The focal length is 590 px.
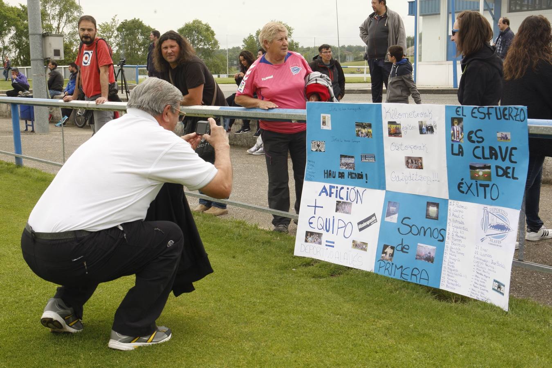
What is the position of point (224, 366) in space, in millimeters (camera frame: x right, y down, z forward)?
(-257, 916, 2957)

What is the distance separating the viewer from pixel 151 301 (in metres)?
3.06

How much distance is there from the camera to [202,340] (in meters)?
3.26

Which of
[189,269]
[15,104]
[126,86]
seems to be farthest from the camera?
[126,86]

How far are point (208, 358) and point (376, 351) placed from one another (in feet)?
2.87

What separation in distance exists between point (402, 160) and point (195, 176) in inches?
61.6

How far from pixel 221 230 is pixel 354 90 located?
18496 millimetres

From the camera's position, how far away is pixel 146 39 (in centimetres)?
7056

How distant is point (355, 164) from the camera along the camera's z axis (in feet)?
13.8

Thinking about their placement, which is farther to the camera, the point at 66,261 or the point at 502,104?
the point at 502,104

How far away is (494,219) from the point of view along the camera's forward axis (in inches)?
138

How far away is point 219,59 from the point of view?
54.7 m

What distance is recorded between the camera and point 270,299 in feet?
12.6

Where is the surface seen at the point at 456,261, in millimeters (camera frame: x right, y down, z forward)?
(1114, 482, 3656)

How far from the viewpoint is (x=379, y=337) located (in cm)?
323

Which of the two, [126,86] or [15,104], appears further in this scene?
[126,86]

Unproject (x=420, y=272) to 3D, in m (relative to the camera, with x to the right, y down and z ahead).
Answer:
(0.93, 0.57, 3.81)

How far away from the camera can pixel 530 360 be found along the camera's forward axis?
2967 mm

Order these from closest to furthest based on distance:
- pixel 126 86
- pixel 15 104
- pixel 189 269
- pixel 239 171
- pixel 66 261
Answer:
1. pixel 66 261
2. pixel 189 269
3. pixel 239 171
4. pixel 15 104
5. pixel 126 86

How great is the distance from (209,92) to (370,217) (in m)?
2.57

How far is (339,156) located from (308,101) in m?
0.72

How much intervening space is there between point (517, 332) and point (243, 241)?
2.53m

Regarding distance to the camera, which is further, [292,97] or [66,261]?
[292,97]
